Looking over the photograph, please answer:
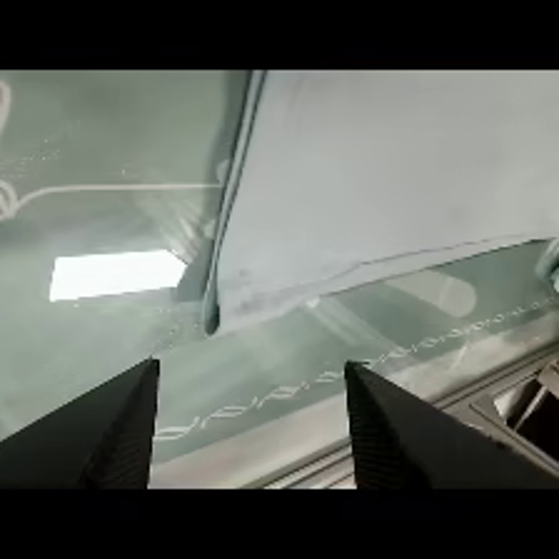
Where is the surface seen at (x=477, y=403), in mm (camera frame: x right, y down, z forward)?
(189, 99, 520)

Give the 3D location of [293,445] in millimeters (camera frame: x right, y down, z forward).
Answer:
(19, 90, 347)

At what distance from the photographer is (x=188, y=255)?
21.4 centimetres

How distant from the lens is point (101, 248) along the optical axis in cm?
18.7

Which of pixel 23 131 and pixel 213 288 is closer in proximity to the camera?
pixel 23 131

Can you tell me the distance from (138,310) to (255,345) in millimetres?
73

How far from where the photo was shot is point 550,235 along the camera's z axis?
0.441 meters

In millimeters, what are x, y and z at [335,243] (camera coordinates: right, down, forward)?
(33, -20, 266)

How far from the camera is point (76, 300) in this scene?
19.0cm

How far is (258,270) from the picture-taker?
0.241 m

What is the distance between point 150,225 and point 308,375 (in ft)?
0.492

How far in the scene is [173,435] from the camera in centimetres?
26.3

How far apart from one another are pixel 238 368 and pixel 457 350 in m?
0.232

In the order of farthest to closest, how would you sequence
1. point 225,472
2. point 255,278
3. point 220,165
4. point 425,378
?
1. point 425,378
2. point 225,472
3. point 255,278
4. point 220,165

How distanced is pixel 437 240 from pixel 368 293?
2.07 inches

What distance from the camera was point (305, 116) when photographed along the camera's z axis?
0.213 m

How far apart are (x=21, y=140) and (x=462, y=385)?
42.9 centimetres

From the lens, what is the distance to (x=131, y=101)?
167mm

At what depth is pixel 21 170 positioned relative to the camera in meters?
0.157

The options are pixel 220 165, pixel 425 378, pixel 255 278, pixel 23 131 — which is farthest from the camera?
pixel 425 378

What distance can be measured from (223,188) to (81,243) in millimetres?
53

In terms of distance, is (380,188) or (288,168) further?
(380,188)

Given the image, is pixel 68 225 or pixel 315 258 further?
pixel 315 258
